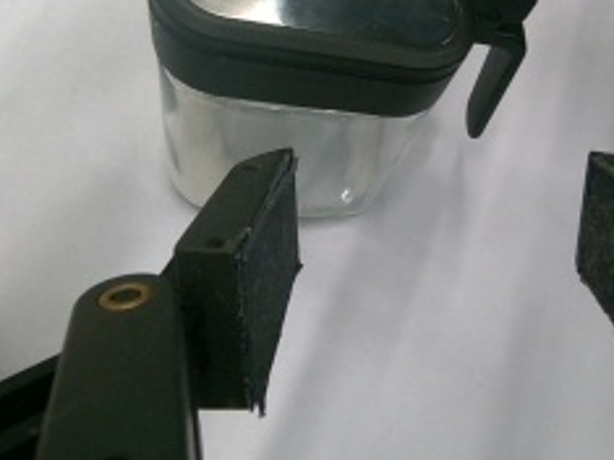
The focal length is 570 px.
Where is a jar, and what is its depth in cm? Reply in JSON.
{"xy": [304, 16], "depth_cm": 12.0}
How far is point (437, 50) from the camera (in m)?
0.12
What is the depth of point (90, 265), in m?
0.17
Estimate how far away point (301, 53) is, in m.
0.12
